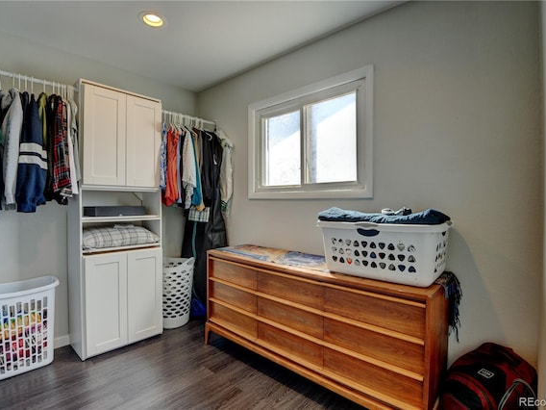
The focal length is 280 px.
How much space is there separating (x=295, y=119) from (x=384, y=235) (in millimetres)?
1417

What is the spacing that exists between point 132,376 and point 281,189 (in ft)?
5.76

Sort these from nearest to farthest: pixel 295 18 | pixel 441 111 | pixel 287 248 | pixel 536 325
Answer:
1. pixel 536 325
2. pixel 441 111
3. pixel 295 18
4. pixel 287 248

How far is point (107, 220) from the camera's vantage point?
2223 millimetres

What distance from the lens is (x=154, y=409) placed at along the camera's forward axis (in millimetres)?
1598

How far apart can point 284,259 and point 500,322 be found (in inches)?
49.5

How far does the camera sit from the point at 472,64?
5.04ft

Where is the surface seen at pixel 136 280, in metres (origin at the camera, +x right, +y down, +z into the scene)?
(-1.13, 0.62, 2.34)

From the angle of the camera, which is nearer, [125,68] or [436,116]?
[436,116]

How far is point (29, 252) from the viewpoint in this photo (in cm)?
219

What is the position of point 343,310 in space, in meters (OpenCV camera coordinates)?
(0.38, 0.57, 1.54)

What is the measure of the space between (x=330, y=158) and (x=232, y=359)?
67.2 inches

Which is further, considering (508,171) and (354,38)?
(354,38)

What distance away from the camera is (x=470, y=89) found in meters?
1.54

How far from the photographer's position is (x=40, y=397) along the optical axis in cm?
170

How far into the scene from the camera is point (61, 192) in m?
1.98

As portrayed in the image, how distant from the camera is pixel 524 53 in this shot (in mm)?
1390

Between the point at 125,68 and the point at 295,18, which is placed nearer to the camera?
the point at 295,18

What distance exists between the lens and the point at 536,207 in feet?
4.48

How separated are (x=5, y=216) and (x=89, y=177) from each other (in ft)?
2.18

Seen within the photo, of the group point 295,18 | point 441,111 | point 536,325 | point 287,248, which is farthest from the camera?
point 287,248

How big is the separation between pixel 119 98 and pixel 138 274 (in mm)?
1433

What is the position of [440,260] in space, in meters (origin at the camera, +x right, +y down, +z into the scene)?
(0.87, 0.29, 1.47)
